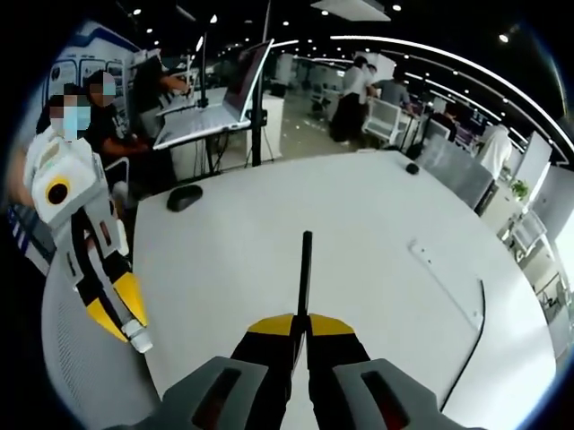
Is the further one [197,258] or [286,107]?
[286,107]

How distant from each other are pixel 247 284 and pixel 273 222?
152 millimetres

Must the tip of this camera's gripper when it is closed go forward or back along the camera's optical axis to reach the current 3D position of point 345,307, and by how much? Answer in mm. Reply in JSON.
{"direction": "forward", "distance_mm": 160}

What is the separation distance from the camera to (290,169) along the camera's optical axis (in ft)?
1.877

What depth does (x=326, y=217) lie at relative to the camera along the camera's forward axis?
438 millimetres

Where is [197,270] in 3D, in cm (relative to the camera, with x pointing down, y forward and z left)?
(8.4, 30.0, 17.2)

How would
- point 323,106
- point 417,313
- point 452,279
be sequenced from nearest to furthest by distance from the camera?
point 417,313
point 452,279
point 323,106

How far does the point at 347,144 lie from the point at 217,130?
9.318 ft

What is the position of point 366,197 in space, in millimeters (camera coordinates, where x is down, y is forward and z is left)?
(-74, 520, -207)

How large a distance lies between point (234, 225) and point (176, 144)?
10.35 inches

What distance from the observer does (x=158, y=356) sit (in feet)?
0.576

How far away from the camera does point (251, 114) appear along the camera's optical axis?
52.2cm

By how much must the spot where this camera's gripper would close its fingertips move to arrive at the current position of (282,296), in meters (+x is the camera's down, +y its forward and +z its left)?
(0.057, 0.164, 0.024)

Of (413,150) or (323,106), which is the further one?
(323,106)

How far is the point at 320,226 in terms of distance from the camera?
41.3 centimetres

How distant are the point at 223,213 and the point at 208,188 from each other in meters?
0.115

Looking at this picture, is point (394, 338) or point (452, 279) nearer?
point (394, 338)

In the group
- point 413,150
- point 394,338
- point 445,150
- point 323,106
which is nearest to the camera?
point 394,338

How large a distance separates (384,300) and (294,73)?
5.220m

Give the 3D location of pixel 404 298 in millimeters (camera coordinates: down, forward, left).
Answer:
(146, 301, -212)

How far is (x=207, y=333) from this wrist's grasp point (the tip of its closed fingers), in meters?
0.196

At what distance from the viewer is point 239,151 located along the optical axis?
204.7cm

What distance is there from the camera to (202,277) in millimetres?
292

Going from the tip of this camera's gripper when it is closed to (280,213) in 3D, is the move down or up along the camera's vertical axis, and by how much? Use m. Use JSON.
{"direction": "up", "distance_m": 0.083}

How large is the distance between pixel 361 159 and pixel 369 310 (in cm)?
60.9

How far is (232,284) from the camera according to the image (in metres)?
0.293

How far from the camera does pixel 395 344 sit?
9.30 inches
